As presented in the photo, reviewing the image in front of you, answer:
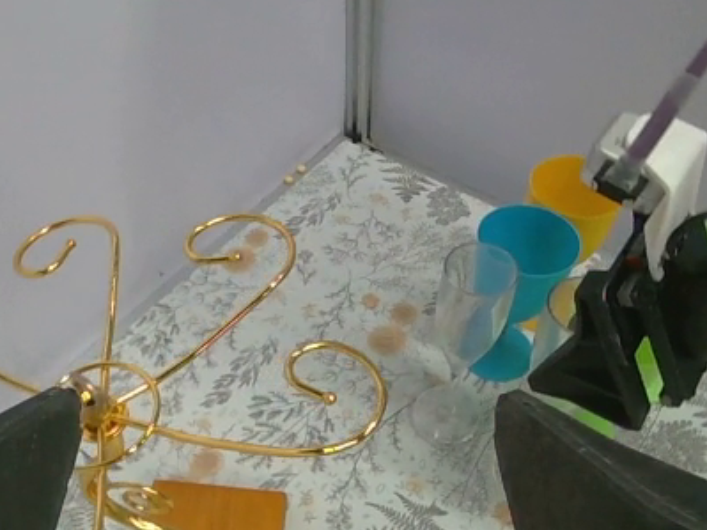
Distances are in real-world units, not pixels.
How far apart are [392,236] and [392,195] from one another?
0.236ft

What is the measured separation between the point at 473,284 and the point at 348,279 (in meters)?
0.268

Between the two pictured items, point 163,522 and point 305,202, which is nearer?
point 163,522

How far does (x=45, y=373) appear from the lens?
68.2cm

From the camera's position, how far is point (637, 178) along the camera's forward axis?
0.346 m

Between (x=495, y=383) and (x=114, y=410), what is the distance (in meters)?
0.465

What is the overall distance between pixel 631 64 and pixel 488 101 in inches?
6.83

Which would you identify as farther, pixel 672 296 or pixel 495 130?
pixel 495 130

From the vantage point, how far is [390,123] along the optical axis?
3.155ft

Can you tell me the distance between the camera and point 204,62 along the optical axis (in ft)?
2.269

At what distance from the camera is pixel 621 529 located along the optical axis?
0.306 ft

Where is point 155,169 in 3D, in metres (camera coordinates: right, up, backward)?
(-0.202, 0.097, -0.696)

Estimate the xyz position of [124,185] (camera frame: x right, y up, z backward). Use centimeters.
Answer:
(-22.5, 7.8, -67.0)

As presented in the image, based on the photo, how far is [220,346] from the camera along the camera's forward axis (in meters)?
0.716

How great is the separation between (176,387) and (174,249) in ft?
0.577

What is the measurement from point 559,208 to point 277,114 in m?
0.350

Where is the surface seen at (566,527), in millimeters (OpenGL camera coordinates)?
(35, -43, -112)

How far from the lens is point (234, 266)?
0.792 m

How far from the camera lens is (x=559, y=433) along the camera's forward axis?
0.117 metres

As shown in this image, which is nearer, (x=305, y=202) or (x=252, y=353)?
(x=252, y=353)

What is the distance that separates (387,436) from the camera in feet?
2.119

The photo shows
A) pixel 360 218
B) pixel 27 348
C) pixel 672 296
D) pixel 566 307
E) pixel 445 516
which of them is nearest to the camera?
pixel 672 296

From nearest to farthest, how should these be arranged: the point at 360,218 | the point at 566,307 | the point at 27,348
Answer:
1. the point at 566,307
2. the point at 27,348
3. the point at 360,218
